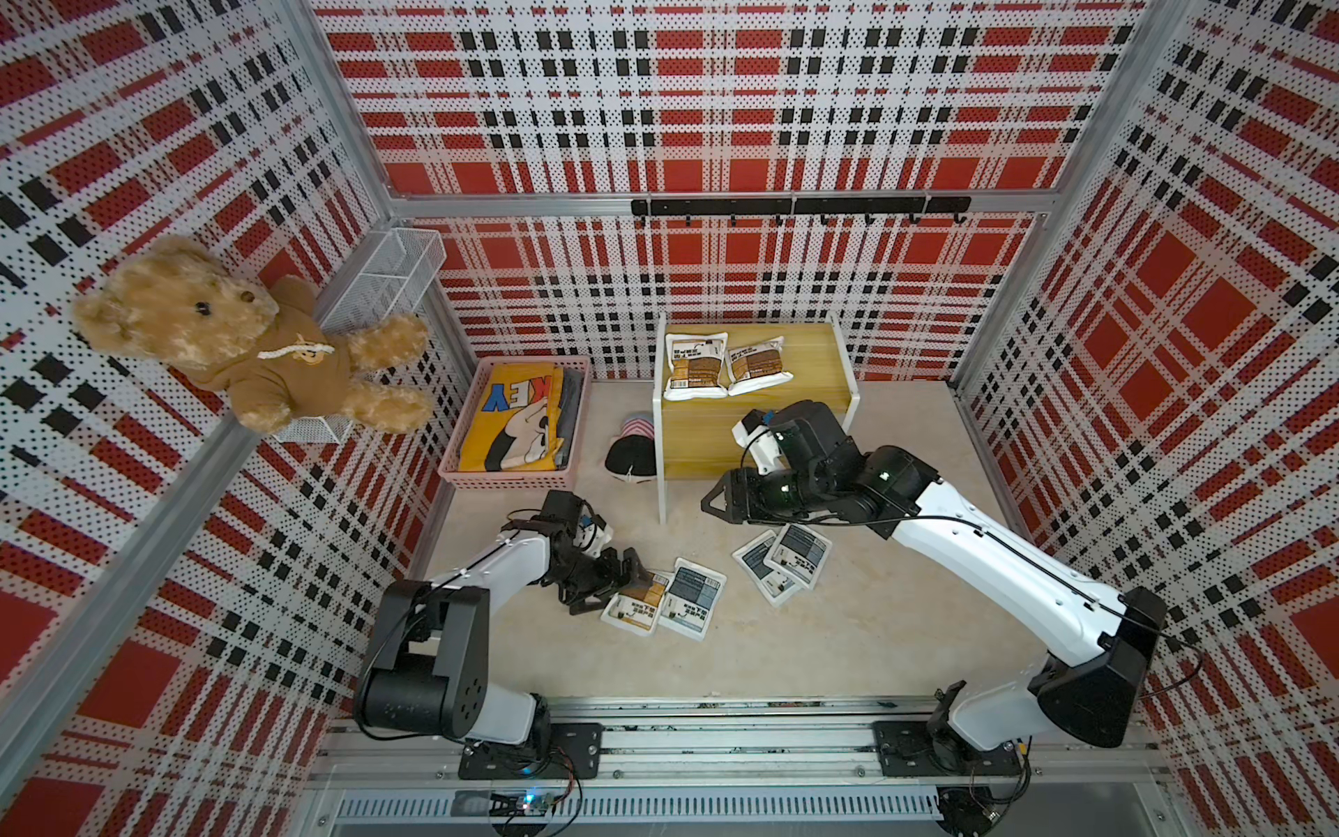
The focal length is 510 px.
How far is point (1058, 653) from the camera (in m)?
0.432
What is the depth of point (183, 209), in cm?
56.7
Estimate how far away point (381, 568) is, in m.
0.904
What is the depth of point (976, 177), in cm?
90.1
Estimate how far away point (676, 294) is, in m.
1.109
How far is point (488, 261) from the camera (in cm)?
102.7
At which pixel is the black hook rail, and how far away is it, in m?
(915, 207), 0.910 m
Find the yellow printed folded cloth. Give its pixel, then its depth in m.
(516, 423), 1.068 m
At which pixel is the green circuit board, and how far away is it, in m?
(500, 803), 0.732 m
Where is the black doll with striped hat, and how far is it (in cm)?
(635, 466), 98.5 cm
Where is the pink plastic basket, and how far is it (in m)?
(521, 423), 1.069 m
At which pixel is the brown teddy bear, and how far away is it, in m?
(169, 303), 0.487 m
